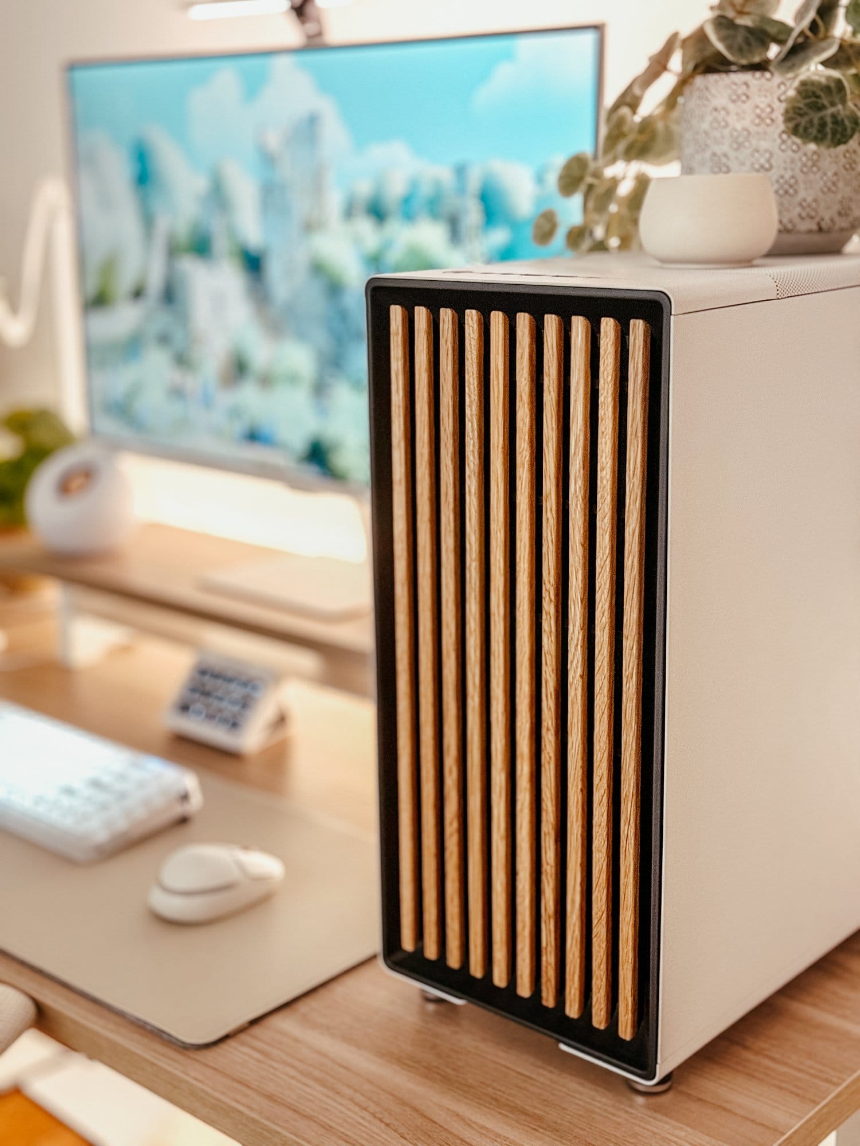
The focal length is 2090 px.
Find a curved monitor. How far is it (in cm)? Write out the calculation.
Position in the image: (298, 224)
Edges: (87, 371), (596, 27)
Size in pixels = √((596 - 87)² + (371 - 27)²) = 614 px
Real size ≈ 61.4 cm
Depth = focal length · real size / size in pixels = 2090 · 61.4 / 614 = 209.0 cm
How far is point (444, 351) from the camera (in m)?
1.41
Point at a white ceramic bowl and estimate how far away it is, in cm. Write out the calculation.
Position in the image: (708, 219)
Edges: (638, 223), (776, 214)
Size in pixels = √((776 - 638)² + (223 - 214)²) = 138 px
Real size ≈ 9.4 cm
Depth = focal length · real size / size in pixels = 2090 · 9.4 / 138 = 142.4 cm
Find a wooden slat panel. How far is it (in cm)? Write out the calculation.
Position in the image: (629, 674)
Edges: (624, 1035), (635, 318)
Size in pixels = √((635 - 624)² + (1035 - 318)²) = 717 px
Real size ≈ 47.0 cm
Depth = focal length · real size / size in pixels = 2090 · 47.0 / 717 = 137.0 cm
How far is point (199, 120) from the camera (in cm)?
214.0
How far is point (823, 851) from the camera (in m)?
1.53
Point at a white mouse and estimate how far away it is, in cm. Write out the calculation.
Position in the image: (212, 881)
Edges: (149, 896), (282, 866)
Size in pixels = √((282 - 149)² + (896 - 866)²) = 136 px
Real size ≈ 10.9 cm
Depth = focal length · real size / size in pixels = 2090 · 10.9 / 136 = 167.5 cm
